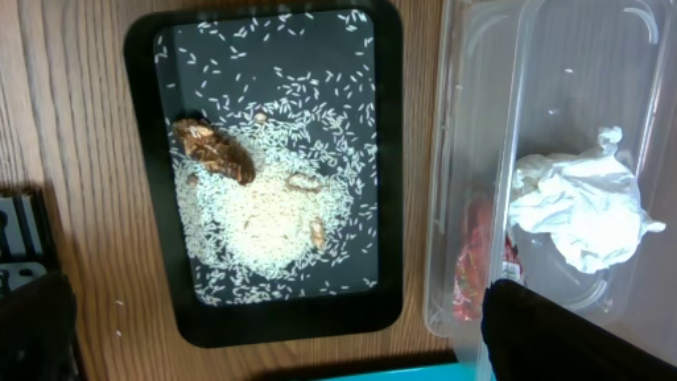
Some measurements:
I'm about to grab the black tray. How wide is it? 20.6 cm
